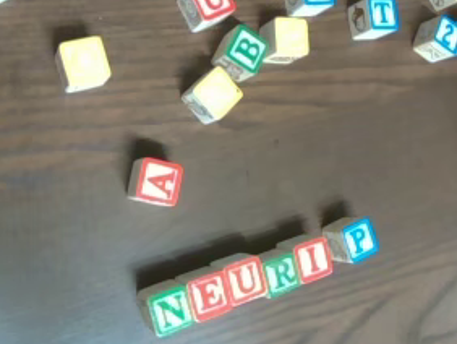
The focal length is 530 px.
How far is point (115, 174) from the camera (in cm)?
39.7
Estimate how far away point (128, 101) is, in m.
0.41
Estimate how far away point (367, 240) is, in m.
0.44
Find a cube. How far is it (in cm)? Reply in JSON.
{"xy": [154, 182], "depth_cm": 37.7}
